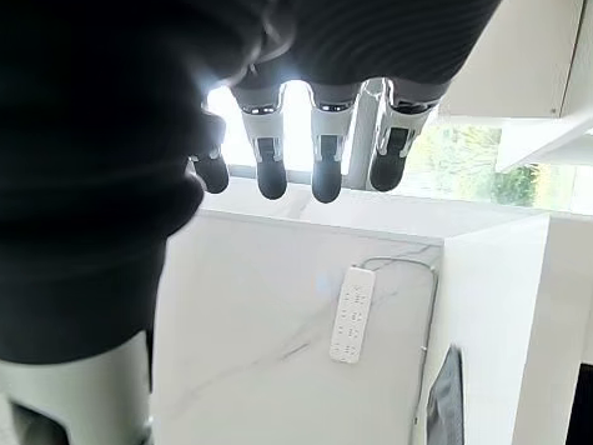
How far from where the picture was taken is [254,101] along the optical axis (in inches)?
4.97

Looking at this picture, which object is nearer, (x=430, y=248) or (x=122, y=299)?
(x=122, y=299)

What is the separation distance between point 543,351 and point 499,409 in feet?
0.221

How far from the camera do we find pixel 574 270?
0.307m

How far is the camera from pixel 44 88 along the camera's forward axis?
1.86 inches

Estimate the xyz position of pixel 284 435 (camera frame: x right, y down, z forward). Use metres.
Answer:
(-0.027, 0.483, 0.864)

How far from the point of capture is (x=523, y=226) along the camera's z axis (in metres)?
0.363

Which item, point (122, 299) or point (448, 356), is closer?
point (122, 299)

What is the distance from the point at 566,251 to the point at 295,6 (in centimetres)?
32.2

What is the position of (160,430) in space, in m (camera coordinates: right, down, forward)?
(-0.331, 0.509, 0.934)

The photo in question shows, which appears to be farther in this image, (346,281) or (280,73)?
(346,281)

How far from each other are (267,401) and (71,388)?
90.1cm

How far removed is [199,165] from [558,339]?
0.304 m

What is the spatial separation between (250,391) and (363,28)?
92.8cm

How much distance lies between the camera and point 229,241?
3.023 feet

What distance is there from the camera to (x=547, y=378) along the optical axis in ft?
1.001

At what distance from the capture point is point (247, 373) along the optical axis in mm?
893

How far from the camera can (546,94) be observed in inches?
17.58

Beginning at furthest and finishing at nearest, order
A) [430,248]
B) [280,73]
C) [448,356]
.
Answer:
[430,248], [448,356], [280,73]

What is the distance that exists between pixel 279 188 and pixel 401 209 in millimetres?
787

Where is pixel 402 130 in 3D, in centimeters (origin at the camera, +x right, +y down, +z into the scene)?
(3.9, -3.3, 14.5)

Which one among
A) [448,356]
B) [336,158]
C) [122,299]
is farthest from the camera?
[448,356]

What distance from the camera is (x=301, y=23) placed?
74 millimetres
